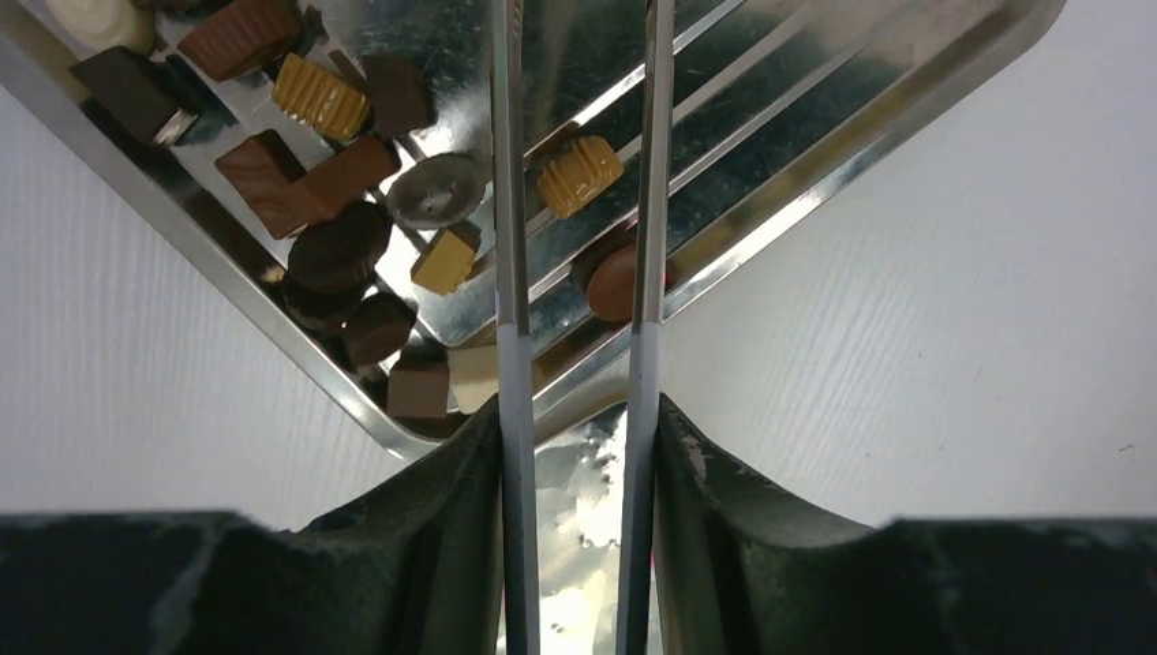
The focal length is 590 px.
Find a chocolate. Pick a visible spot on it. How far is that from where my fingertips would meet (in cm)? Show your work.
Where the fingertips would meet: at (580, 403), depth ≈ 14.9 cm
Chocolate: at (258, 167), depth ≈ 19.9 cm
Forward = object depth - fingertip depth = 19.9 - 14.9 = 5.0 cm
Right of the fingertips ≈ -11.0 cm
Down from the fingertips ≈ -7.4 cm
Straight-line distance = √(forward² + right² + down²) = √(5.0² + (-11.0)² + (-7.4)²) = 14.2 cm
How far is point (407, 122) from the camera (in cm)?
19.5
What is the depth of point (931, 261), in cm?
27.7
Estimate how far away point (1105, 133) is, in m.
0.272
